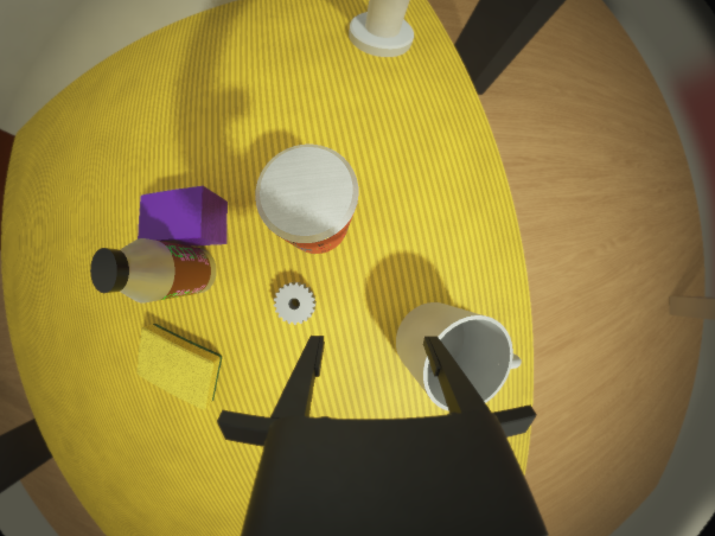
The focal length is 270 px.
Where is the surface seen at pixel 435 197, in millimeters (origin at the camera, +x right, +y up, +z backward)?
(89, 79, -294)

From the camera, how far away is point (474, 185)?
29.9cm

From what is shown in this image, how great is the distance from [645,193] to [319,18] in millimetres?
2416

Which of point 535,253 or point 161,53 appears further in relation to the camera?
point 535,253

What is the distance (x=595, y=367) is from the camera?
111.0cm

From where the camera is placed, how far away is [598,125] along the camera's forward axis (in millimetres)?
1139

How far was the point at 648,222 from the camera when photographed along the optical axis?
1.183 metres

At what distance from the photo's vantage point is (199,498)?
0.859 feet

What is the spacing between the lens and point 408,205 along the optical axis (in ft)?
0.955

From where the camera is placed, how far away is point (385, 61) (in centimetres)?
29.1

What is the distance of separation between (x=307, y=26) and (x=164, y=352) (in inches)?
18.31

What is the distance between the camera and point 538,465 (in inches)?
42.38

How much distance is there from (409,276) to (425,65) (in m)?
0.288

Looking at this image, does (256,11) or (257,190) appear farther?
(256,11)

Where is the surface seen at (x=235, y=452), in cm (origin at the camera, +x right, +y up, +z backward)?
(-15.4, -23.6, -27.0)

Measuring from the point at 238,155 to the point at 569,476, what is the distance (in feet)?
7.983
